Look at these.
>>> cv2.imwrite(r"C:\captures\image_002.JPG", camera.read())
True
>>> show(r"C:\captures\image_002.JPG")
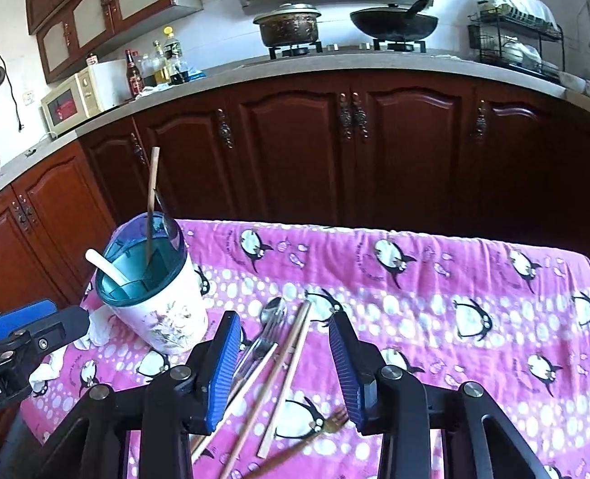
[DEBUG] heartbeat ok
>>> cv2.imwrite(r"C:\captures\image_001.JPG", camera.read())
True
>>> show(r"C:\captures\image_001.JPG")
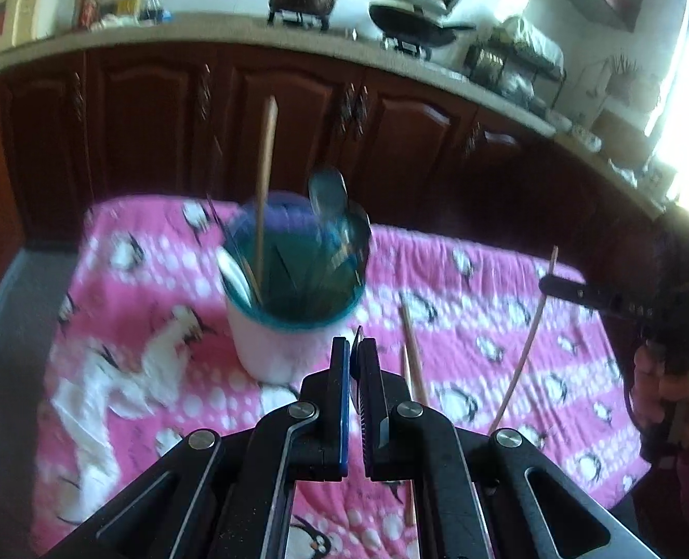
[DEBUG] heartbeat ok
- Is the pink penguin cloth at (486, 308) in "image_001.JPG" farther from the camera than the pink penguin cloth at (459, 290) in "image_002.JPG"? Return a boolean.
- True
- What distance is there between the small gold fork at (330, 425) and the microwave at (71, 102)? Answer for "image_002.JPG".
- Approx. 1.729 meters.
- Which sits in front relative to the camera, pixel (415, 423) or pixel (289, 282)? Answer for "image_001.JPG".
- Pixel (415, 423).
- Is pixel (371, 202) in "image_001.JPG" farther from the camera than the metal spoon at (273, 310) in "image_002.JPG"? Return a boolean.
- True
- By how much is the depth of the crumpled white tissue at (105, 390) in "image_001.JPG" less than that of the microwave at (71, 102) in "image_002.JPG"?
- 0.800 meters.
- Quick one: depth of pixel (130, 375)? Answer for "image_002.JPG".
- Approx. 0.281 meters.
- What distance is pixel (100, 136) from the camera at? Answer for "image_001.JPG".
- Approx. 0.665 meters.
